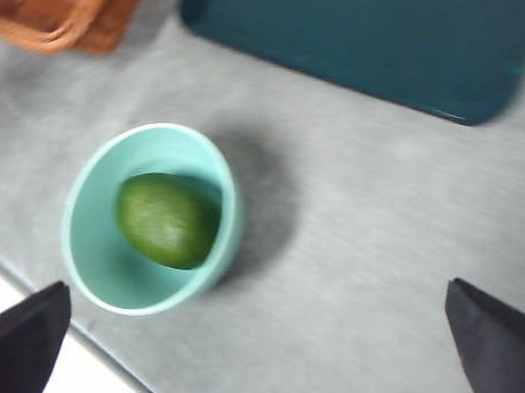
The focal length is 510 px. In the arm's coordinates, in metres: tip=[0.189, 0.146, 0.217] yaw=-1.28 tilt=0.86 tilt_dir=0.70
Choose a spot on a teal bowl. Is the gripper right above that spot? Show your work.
Teal bowl: at (121, 279)
Spot straight below the gripper: (404, 352)
Gap right in the image ≈ -0.166 m
Gap up in the image ≈ 0.044 m
Image right, in the arm's axes = (cos(yaw), sin(yaw)) = (cos(-1.28), sin(-1.28)) = (0.287, -0.958)
Image up, in the arm's axes = (-sin(yaw), cos(yaw)) = (0.958, 0.287)
Move = gap right × image right + gap up × image up = -0.166 × (0.287, -0.958) + 0.044 × (0.958, 0.287) = (-0.005, 0.172) m
Goal = tip + move = (0.189, 0.146) + (-0.005, 0.172) = (0.184, 0.318) m
Length of the move = √((-0.005)² + 0.172²) = 0.172 m
Lined up (within 0.02 m)? 0.172 ≥ 0.02, so no
